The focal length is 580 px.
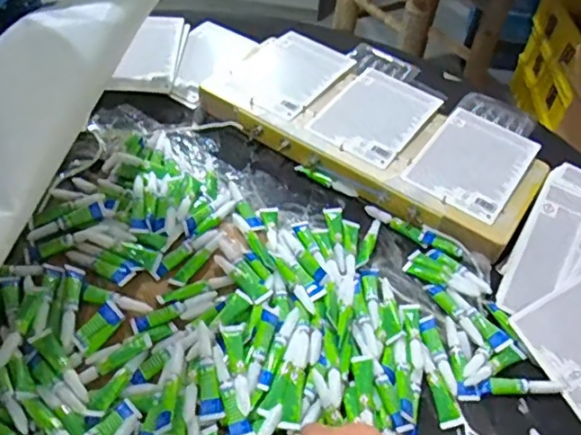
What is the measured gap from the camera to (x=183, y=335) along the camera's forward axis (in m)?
0.524

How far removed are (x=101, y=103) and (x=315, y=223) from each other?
0.332 m

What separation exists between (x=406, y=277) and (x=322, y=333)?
132 millimetres

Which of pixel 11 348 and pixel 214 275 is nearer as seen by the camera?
pixel 11 348

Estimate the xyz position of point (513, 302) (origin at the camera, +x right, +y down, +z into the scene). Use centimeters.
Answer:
(23.0, 8.7, 59.9)

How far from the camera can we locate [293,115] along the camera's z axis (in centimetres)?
73.1

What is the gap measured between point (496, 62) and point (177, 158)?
77.32 inches

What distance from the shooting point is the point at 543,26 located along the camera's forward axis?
6.860ft

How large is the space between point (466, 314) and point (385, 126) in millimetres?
261

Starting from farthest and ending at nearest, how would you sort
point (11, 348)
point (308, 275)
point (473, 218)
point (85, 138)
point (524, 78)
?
point (524, 78) > point (85, 138) > point (473, 218) > point (308, 275) > point (11, 348)

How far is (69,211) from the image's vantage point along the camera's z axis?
61.1cm

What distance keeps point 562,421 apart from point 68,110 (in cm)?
53.4

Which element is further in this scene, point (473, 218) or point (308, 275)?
point (473, 218)

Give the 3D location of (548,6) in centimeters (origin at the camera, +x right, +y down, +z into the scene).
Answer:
(90.1, -73.7, 203.4)

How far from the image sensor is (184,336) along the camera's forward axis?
1.715ft

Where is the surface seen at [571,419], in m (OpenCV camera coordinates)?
(0.257, 0.184, 0.531)

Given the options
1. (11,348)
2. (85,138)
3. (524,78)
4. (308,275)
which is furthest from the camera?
(524,78)

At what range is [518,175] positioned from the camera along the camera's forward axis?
692mm

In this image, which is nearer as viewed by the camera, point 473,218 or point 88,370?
point 88,370

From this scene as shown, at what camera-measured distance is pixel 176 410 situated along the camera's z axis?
0.471m

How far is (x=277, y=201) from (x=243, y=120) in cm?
12.2

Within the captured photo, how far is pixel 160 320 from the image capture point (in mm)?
538

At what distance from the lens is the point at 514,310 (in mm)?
596
